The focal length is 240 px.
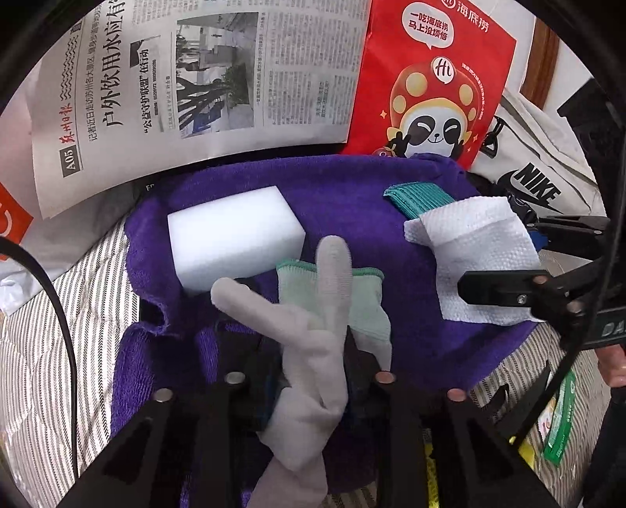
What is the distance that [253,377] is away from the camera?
80 millimetres

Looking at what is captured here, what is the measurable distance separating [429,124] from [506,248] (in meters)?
0.18

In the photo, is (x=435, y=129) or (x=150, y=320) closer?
(x=150, y=320)

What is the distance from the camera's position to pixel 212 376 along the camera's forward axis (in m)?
0.11

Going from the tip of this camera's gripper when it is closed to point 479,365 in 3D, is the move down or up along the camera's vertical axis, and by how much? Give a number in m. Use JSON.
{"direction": "down", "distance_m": 0.031}

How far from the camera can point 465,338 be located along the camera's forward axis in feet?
0.47

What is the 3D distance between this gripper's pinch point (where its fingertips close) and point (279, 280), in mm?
38

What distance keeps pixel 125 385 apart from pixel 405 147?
12.28 inches

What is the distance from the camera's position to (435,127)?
215 millimetres

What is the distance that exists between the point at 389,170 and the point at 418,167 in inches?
1.76

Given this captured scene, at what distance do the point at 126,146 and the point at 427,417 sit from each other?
220 mm

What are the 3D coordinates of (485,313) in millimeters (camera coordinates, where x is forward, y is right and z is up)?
(144, 133, -32)

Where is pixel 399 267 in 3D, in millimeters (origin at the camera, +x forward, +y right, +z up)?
(178, 70, 3)

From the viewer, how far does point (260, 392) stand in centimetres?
7.5

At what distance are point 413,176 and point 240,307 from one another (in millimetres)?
245

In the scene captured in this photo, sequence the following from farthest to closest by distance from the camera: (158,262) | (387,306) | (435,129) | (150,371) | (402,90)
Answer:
1. (435,129)
2. (402,90)
3. (387,306)
4. (158,262)
5. (150,371)

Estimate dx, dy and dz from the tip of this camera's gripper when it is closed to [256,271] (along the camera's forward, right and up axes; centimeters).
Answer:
(2.0, -3.3, 3.4)

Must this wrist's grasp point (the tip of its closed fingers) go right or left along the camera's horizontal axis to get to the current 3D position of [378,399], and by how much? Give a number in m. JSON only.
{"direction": "right", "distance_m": 0.025}

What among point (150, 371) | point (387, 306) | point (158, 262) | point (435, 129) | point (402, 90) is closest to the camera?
point (150, 371)

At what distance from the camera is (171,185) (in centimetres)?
16.0

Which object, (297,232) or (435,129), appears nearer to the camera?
(297,232)

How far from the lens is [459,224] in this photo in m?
0.12

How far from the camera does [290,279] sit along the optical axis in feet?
0.48

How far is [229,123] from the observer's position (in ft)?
0.51

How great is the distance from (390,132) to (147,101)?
0.23m

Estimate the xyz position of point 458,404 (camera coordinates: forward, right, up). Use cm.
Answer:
(6.1, 5.1, -4.6)

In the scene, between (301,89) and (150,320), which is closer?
(150,320)
